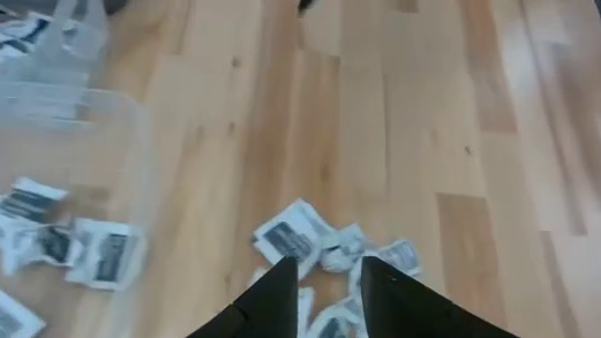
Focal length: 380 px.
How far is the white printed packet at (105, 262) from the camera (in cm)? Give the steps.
Real size ≈ 4.7 cm
Endpoints: (101, 288), (113, 223)
Size in the image = √((113 - 101)² + (288 - 223)²) = 66 px
Depth = focal length × real size / size in the image = 380 × 4.7 / 66 = 27.1 cm
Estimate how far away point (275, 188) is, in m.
0.308
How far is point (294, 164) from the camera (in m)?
0.319
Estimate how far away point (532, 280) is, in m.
0.298
